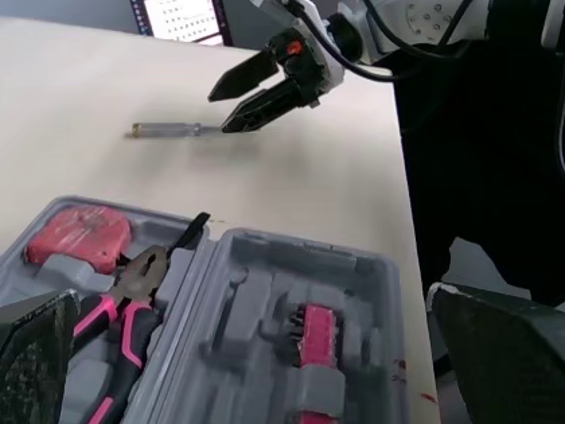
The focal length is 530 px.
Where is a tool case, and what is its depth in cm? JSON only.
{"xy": [219, 396], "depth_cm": 26.2}
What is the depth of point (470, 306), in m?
0.090
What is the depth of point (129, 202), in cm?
42.2
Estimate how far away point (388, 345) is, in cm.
28.1
